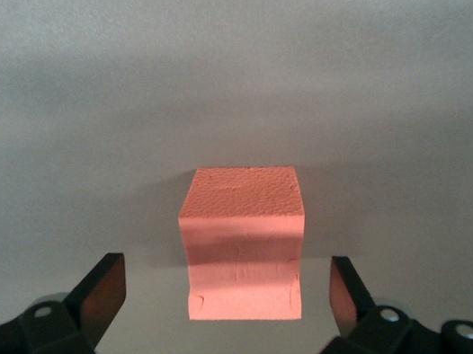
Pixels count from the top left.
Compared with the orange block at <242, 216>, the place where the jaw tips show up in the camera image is lower.
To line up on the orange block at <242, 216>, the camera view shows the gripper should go up.
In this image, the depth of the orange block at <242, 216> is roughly 157 millimetres.
